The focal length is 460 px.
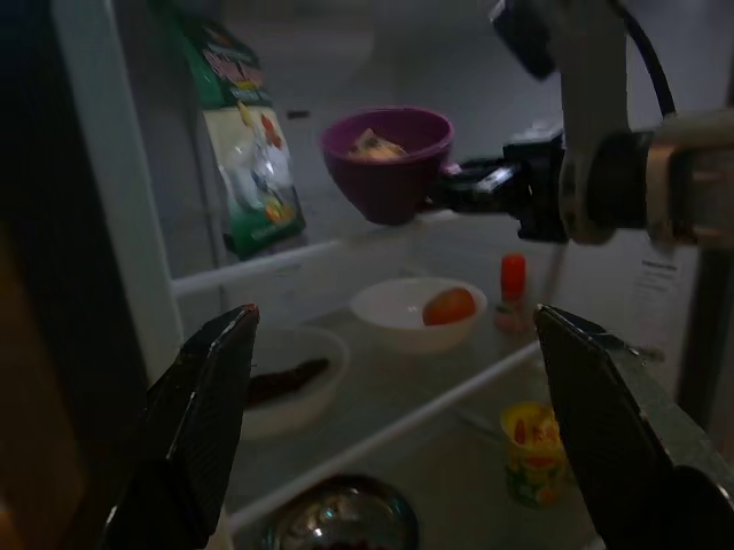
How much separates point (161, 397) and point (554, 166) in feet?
0.72

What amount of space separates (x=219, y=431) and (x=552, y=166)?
214mm

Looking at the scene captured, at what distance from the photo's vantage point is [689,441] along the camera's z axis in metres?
0.06

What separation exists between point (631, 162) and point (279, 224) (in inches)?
7.86

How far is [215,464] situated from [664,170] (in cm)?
20.1

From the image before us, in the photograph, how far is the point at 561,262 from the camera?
498 millimetres

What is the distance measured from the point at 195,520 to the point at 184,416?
1.8 centimetres

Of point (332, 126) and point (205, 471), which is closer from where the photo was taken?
point (205, 471)

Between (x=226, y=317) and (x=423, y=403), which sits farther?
(x=423, y=403)

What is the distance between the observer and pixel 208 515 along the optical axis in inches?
2.91

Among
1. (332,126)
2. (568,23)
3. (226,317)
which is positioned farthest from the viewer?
(332,126)

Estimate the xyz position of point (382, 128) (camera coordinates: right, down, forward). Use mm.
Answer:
(7, -128, 401)

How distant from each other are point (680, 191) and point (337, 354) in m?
0.30

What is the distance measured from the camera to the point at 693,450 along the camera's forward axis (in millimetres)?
63

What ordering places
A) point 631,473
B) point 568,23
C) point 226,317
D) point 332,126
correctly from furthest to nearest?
point 332,126, point 568,23, point 226,317, point 631,473

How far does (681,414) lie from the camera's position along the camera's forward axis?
0.224ft

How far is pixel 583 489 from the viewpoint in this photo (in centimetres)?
8.6

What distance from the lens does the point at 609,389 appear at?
0.08m

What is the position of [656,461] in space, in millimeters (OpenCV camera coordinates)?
(39, 26, 65)

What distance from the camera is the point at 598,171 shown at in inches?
8.37

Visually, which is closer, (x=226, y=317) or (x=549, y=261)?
(x=226, y=317)

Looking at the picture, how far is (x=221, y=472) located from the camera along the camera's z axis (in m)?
0.08

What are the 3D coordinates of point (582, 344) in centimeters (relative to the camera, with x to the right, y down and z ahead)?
(3.8, 1.2, 8.5)
